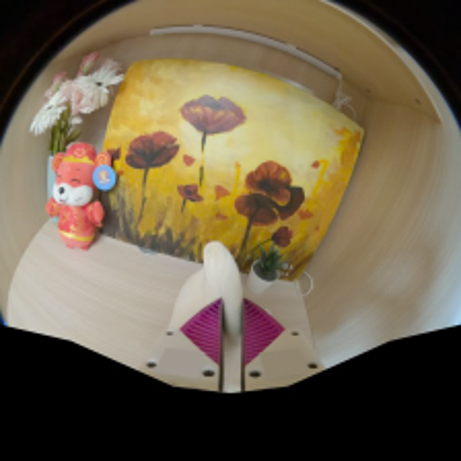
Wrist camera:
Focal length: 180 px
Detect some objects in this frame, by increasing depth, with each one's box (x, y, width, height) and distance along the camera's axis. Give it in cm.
- yellow poppy painting: [103, 60, 261, 220]; 28.3 cm
- flower vase: [247, 259, 33, 35]; 34.2 cm
- small potted plant: [247, 226, 45, 68]; 35.0 cm

